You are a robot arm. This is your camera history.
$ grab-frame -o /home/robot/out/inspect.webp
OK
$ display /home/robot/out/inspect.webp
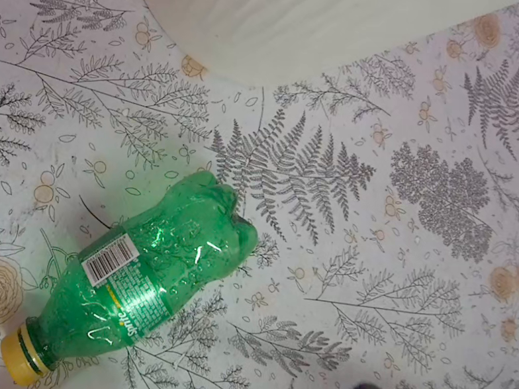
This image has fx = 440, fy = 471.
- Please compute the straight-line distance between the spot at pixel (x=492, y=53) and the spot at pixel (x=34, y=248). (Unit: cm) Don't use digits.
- Forty-nine centimetres
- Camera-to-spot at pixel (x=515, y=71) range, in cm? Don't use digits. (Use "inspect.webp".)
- Fifty-five centimetres
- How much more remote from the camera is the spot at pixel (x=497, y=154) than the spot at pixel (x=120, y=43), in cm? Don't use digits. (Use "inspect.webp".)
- Twenty-one centimetres
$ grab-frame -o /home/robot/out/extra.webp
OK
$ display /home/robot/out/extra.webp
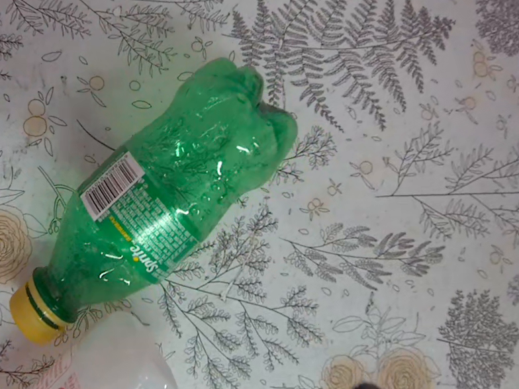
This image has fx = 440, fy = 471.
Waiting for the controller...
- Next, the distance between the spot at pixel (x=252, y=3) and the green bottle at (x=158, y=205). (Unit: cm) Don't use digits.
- Fifteen centimetres
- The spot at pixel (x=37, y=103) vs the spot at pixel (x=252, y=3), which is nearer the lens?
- The spot at pixel (x=37, y=103)
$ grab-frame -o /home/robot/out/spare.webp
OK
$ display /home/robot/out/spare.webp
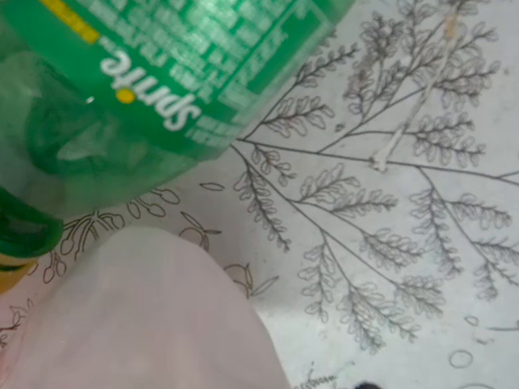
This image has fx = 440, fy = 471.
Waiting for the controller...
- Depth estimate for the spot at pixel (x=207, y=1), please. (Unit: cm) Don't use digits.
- Six centimetres
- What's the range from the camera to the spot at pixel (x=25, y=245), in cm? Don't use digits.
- Nine centimetres
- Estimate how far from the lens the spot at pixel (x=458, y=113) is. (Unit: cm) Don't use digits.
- Fourteen centimetres
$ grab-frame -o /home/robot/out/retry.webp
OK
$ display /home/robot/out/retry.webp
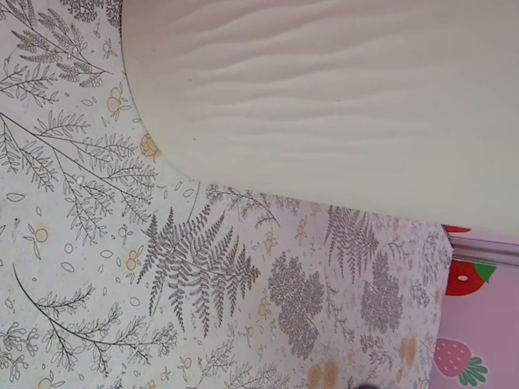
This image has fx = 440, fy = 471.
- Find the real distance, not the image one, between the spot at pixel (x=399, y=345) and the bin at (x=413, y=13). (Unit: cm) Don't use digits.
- Sixty-eight centimetres
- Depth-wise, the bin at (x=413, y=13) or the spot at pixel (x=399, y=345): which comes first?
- The bin at (x=413, y=13)
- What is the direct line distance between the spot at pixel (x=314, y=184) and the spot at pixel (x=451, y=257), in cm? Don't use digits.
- Eighty-four centimetres
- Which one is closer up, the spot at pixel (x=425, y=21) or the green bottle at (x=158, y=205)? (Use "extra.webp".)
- The green bottle at (x=158, y=205)
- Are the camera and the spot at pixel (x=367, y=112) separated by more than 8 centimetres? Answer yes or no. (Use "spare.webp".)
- Yes
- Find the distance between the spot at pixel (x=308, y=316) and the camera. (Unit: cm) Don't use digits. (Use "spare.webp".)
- Fourteen centimetres
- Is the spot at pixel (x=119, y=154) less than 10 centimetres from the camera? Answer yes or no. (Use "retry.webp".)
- No
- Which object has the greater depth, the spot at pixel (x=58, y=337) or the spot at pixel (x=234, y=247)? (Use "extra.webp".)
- The spot at pixel (x=234, y=247)
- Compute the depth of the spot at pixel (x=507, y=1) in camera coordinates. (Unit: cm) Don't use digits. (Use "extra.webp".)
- Thirty-six centimetres
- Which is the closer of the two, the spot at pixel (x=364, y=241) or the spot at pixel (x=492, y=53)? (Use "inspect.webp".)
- The spot at pixel (x=364, y=241)
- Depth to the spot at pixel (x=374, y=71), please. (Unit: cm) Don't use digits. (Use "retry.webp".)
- Twenty centimetres
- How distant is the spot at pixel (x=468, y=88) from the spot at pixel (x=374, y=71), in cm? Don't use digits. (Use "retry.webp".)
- Three centimetres
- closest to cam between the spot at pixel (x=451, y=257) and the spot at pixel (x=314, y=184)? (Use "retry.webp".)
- The spot at pixel (x=314, y=184)
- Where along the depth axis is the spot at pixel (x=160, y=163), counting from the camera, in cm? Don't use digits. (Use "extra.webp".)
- Twenty centimetres
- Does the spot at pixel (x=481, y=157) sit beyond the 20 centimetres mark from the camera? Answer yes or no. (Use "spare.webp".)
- No
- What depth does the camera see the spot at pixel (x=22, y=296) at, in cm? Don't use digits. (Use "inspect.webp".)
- Twenty-six centimetres
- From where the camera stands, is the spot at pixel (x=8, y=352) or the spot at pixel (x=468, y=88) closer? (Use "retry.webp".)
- The spot at pixel (x=468, y=88)
